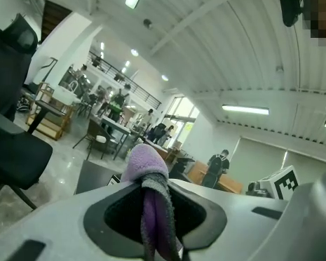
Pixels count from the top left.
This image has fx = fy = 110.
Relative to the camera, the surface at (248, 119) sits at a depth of 3.113 m.
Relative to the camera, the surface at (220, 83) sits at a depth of 2.453 m.
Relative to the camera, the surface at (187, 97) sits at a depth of 3.498 m.
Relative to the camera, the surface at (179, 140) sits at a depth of 5.499 m.
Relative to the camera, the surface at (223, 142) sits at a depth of 4.094 m.
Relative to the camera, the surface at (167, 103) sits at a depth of 5.813 m.
